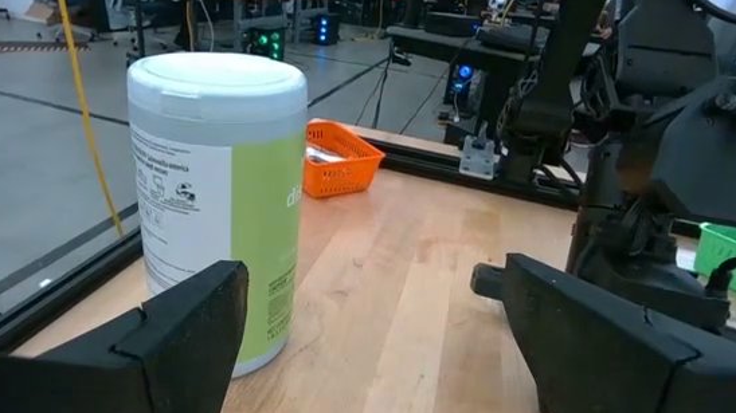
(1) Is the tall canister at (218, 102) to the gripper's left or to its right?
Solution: left
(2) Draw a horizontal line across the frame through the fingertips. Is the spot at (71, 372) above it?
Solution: no
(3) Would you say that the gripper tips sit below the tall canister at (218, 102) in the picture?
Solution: yes
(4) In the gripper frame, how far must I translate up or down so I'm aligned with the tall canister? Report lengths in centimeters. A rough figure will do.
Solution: 2 up
